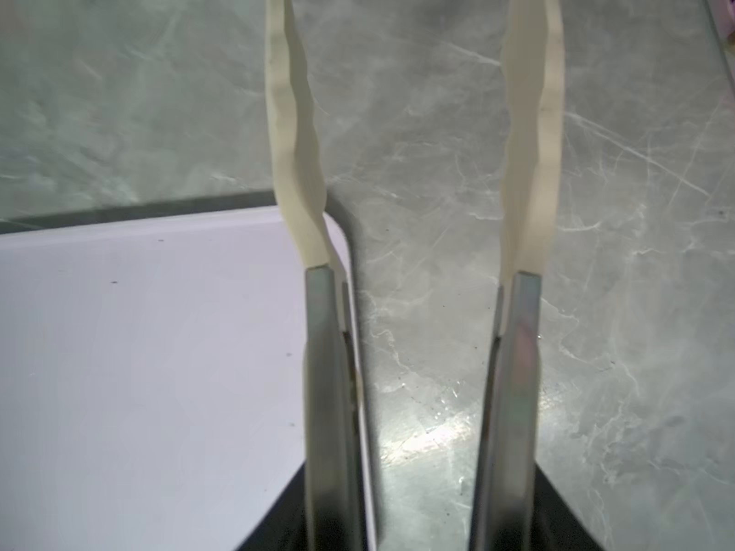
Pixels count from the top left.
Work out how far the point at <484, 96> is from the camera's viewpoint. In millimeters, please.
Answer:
190 millimeters
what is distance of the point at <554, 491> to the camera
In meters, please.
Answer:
0.066 meters
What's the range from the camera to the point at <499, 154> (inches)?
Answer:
7.5 inches
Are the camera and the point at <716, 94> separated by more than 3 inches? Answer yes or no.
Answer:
Yes
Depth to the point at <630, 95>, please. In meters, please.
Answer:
0.167 meters
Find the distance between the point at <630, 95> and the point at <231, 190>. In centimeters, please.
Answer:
27.6 centimeters
